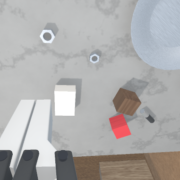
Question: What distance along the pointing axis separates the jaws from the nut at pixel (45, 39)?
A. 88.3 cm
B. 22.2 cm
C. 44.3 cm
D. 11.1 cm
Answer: B

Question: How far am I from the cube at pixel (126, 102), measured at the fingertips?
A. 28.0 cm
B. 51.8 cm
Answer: A

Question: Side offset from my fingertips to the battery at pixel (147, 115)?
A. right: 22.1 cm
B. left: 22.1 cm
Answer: A

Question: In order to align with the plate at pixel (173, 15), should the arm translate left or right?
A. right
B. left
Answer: A

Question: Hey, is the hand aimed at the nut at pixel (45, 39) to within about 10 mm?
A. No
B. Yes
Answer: A

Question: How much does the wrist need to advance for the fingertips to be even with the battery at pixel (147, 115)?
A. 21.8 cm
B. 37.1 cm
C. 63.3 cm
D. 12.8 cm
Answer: A

